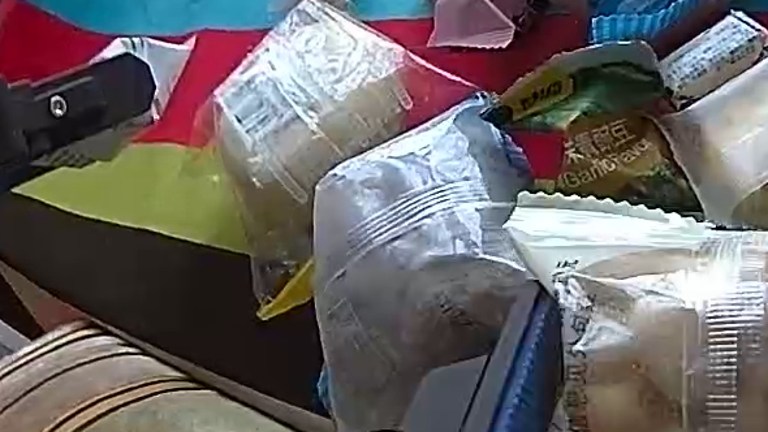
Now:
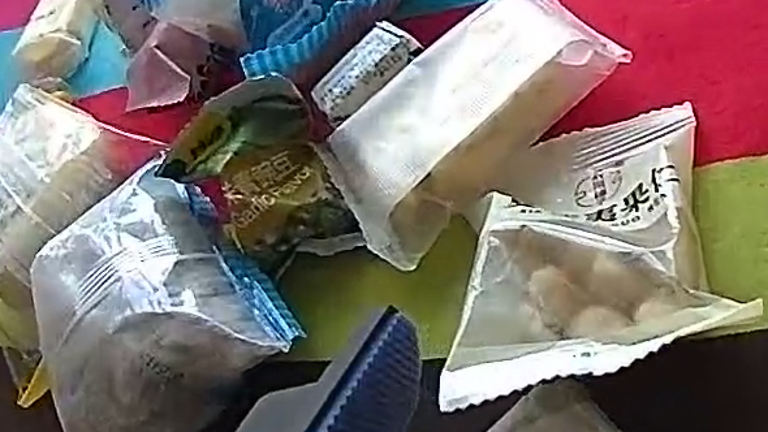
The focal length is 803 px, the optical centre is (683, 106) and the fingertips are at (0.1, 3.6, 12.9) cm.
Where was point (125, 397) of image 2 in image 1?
[409, 336]
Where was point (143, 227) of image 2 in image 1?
[459, 167]
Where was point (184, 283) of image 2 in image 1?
[502, 231]
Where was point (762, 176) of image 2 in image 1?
out of view
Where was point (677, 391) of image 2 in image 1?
out of view
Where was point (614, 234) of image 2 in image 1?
out of view
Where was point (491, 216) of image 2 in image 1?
out of view
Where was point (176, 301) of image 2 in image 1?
[493, 249]
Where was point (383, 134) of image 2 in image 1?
[735, 123]
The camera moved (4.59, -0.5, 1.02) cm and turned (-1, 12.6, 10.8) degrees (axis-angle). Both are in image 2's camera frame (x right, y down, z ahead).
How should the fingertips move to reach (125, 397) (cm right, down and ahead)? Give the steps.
Same point in image 1: (409, 336)
Lens distortion: too large to triangulate
Depth: about 14.9 cm
Right of the camera: about -13.4 cm
Down from the camera: about 7.0 cm
Offset = (right, down, depth) - fingertips = (-13.4, 7.0, 14.9) - (0.1, 3.6, 12.9) = (-13.5, 3.4, 2.0) cm
Is that point where the fingertips would close? no
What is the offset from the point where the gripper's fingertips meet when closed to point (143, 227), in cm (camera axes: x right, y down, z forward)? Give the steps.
Same point in image 1: (459, 167)
Lens distortion: too large to triangulate
Depth: about 17.5 cm
Right of the camera: about -14.2 cm
Down from the camera: about 3.2 cm
Offset = (right, down, depth) - fingertips = (-14.2, 3.2, 17.5) - (0.1, 3.6, 12.9) = (-14.3, -0.4, 4.6) cm
Is that point where the fingertips would close? no
